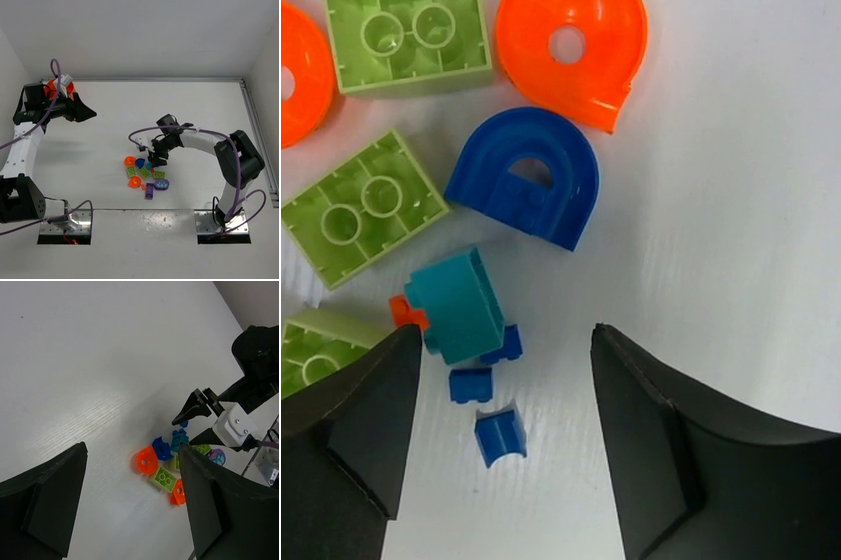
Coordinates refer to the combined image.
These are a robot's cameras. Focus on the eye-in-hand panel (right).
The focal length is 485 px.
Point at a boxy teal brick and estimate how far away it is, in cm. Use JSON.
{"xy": [456, 305], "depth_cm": 14.8}
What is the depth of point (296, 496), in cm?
6.3
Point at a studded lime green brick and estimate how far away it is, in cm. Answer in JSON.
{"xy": [407, 26], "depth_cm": 14.8}
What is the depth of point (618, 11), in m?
0.150
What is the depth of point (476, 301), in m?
0.148
